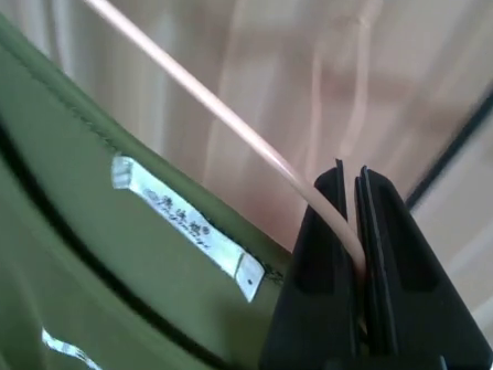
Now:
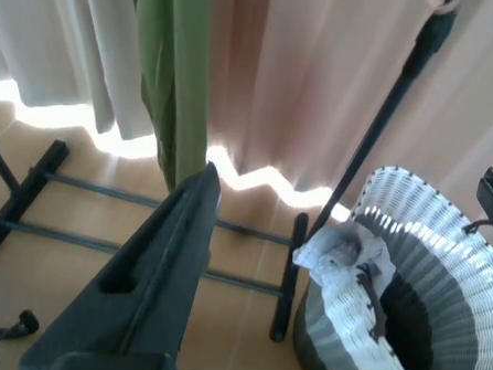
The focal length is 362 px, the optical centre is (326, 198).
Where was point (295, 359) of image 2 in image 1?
out of view
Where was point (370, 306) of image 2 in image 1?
out of view
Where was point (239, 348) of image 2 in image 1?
out of view
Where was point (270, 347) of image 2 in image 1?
out of view
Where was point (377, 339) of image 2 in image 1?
out of view
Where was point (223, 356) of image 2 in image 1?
out of view
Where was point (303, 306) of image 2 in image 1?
out of view
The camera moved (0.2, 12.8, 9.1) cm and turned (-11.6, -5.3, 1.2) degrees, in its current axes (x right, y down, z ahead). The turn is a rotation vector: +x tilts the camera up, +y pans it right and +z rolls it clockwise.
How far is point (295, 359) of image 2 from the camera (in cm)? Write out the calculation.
In image 1: out of view, so can't triangulate
Depth by eye ≈ 92.8 cm
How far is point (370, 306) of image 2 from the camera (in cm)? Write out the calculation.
In image 1: out of view, so can't triangulate
Depth by eye ≈ 57.7 cm
